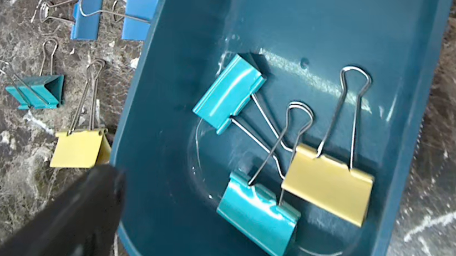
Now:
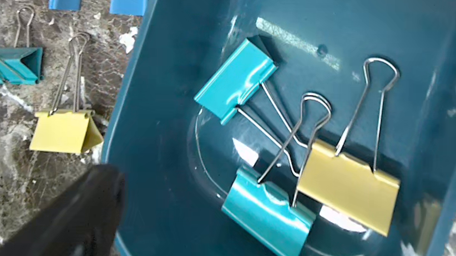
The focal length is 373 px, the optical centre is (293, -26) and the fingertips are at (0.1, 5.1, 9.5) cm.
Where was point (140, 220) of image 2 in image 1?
[146, 226]
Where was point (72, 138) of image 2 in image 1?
[87, 155]
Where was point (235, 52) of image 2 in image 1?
[228, 67]
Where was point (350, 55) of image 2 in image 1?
[329, 66]
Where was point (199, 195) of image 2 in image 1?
[197, 199]
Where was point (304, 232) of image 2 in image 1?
[289, 229]
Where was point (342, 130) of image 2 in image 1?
[323, 134]
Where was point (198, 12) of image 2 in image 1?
[196, 34]
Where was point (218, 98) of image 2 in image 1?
[214, 109]
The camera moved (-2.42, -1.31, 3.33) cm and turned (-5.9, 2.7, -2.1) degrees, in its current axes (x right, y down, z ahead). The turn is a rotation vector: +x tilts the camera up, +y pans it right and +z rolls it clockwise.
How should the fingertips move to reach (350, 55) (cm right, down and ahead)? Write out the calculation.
Match in image 1: (329, 66)
Lens distortion: small
Corrected for the turn = (329, 66) rotated by (5.9, -2.7, 2.1) degrees = (308, 27)
Parallax in x = 308 - 350 = -42 px
Pixels from centre = 308 - 293 = 15 px
Depth = (focal length · move right - pixels from centre · move ahead) / parallax = (373 · (-2.42) - 15 · 3.33) / (-42) = (-902.66 - 49.95) / (-42) = -952.61 / (-42) = 22.7 cm
Right of the camera ≈ 3.5 cm
Down from the camera ≈ 4.6 cm
Offset = (right, down, depth) - fingertips = (3.5, 4.6, 22.7) - (0.1, 5.1, 9.5) = (3.4, -0.5, 13.2) cm
Would closing now pinch that exact spot? no
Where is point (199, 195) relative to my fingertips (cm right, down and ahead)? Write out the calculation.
Match in image 1: (197, 199)
Lens distortion: small
Corrected for the turn = (197, 199) rotated by (5.9, -2.7, 2.1) degrees = (177, 148)
Parallax in y = 148 - 195 = -47 px
Pixels from centre = 148 - (-26) = 174 px
Depth = (focal length · move down - pixels from centre · move ahead) / parallax = (373 · (-1.31) - 174 · 3.33) / (-47) = (-488.63 - 579.42) / (-47) = -1068.05 / (-47) = 22.7 cm
Right of the camera ≈ -5.8 cm
Down from the camera ≈ 12.5 cm
Offset = (right, down, depth) - fingertips = (-5.8, 12.5, 22.7) - (0.1, 5.1, 9.5) = (-5.9, 7.4, 13.2) cm
Would closing now pinch that exact spot? no
